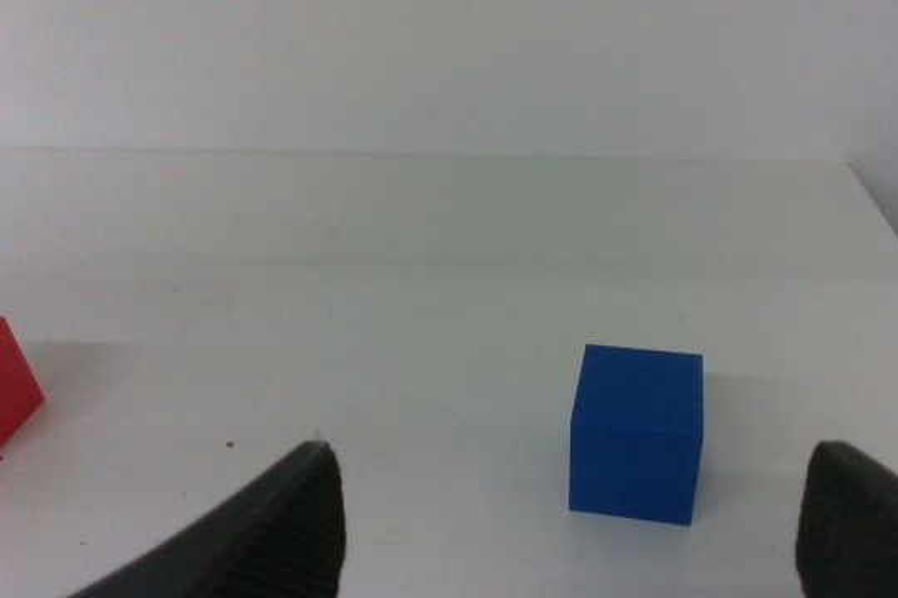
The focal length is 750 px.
Q1. How far is the blue cube near (637, 407) laterally from where the fingertips are (meters)?
A1. 0.033 m right

Q2. How far ahead, along the approach direction, is the blue cube near (637, 407) from the gripper fingers (meters)?
A2. 0.154 m

Q3. Tool tip moves 0.5 m along its heading. Still short of the red cube near (20, 391) afterwards? Write 1 for yes and 0 for no.
A3. 0

Q4. What direction, left or right, puts the gripper in line with the red cube near (20, 391)?
A4. left

